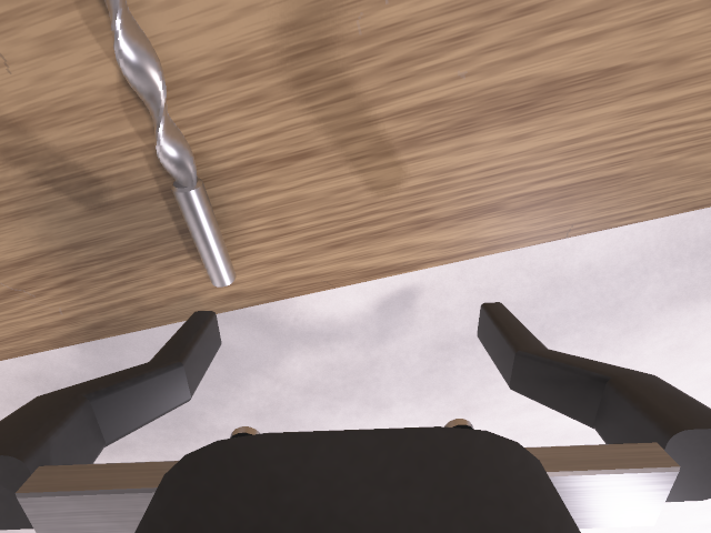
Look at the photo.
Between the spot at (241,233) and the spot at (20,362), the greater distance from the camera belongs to the spot at (20,362).
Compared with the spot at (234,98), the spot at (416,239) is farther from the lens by 4 centimetres.
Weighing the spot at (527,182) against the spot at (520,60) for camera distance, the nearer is the spot at (520,60).
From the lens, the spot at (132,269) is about 14 centimetres away.
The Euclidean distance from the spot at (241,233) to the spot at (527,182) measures 10 centimetres.
